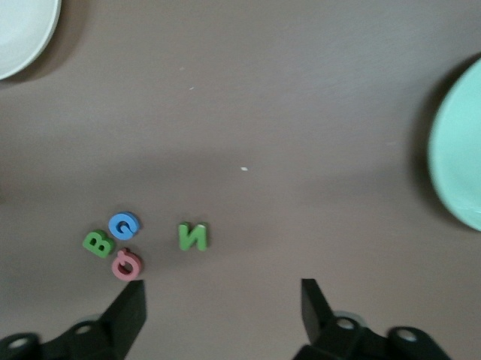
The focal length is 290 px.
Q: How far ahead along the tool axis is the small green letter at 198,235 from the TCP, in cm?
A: 16.6 centimeters
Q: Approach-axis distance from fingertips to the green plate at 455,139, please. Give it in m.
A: 0.143 meters
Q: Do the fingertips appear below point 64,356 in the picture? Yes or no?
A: no
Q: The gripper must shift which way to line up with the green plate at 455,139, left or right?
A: right
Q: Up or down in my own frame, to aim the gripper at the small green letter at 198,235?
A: down
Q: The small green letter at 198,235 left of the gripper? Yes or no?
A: yes
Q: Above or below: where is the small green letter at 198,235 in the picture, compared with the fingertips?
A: above
